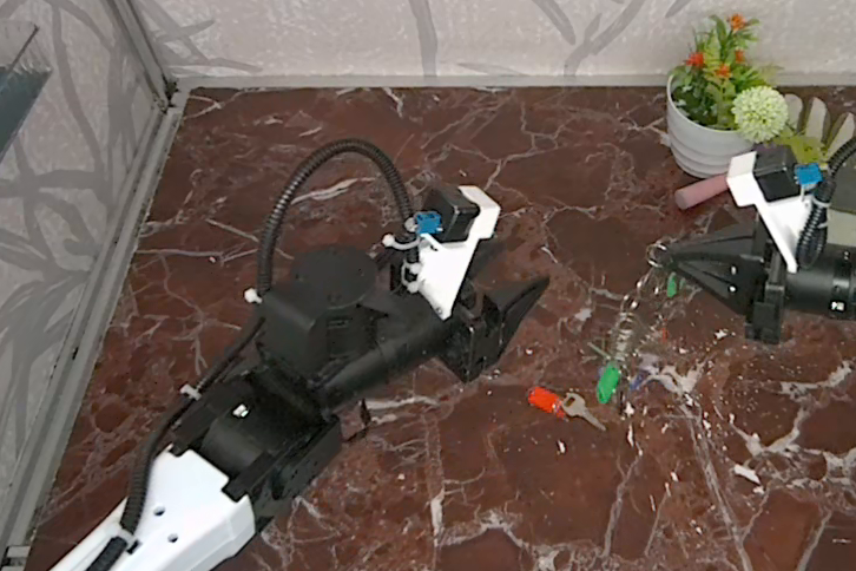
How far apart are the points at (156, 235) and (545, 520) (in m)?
0.59
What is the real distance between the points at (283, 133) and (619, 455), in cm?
62.6
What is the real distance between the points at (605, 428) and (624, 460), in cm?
3.9
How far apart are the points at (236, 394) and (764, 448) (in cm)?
57.2
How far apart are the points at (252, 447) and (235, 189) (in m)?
0.65
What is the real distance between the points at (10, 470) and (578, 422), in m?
0.61
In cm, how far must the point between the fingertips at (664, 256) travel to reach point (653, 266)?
1.5
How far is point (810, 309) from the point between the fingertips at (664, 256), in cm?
12.2
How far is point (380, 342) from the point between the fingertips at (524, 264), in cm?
15.3
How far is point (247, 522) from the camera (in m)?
0.52
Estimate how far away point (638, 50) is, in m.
1.25
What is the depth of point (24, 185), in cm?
97.2
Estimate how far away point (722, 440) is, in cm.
90.8
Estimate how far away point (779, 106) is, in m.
0.99
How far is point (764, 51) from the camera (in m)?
1.26
